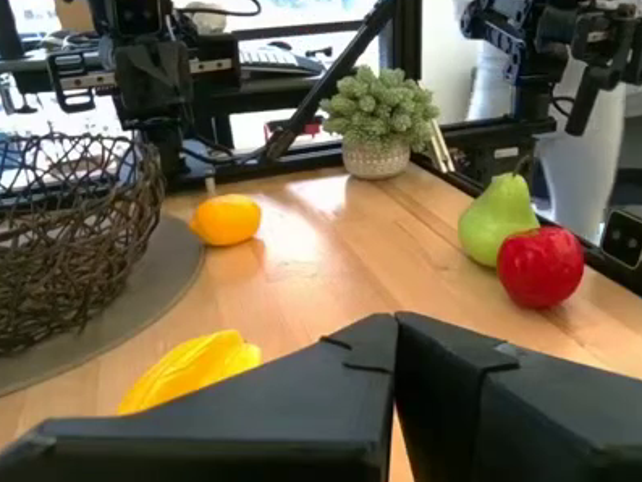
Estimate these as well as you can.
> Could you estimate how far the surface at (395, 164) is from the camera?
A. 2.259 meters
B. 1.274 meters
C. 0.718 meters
C
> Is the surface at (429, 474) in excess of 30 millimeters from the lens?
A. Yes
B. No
A
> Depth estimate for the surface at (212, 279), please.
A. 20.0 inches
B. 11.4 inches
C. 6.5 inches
A
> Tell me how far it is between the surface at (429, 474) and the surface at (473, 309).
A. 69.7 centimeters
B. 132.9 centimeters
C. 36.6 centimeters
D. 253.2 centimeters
C
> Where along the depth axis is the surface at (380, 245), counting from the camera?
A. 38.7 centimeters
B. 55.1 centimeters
B
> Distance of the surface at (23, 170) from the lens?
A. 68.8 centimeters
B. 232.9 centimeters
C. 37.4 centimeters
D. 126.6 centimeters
A
